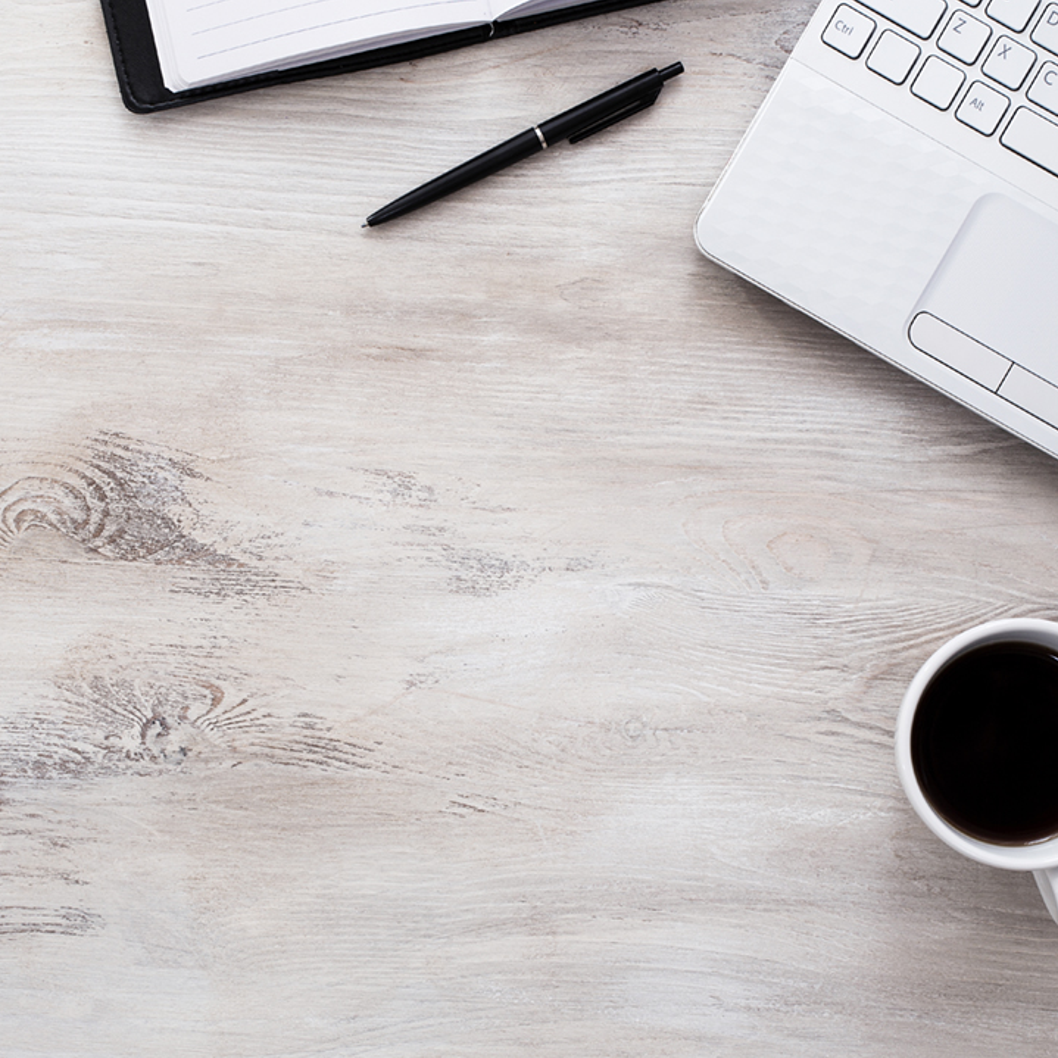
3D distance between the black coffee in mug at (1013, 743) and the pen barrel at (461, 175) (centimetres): 29.8
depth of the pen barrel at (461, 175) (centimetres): 54.3
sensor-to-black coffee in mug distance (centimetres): 53.3
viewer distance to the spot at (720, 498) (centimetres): 55.4
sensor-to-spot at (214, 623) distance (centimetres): 55.9
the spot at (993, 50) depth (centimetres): 51.0
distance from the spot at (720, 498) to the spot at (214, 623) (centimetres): 20.4
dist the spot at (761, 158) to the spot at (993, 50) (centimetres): 8.9
